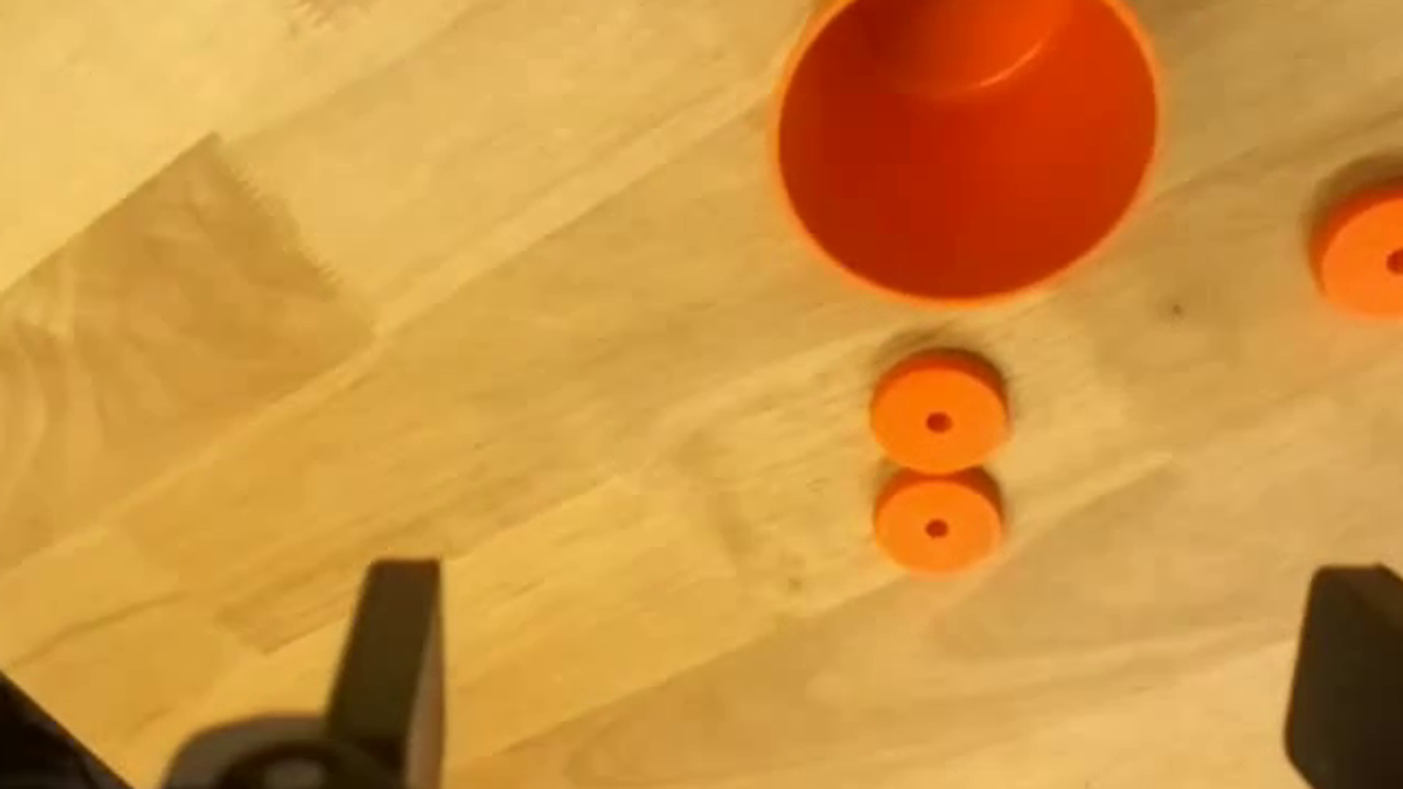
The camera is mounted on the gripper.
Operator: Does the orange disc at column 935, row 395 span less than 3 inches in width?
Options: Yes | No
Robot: Yes
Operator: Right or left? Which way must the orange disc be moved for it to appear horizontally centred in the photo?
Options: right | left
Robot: left
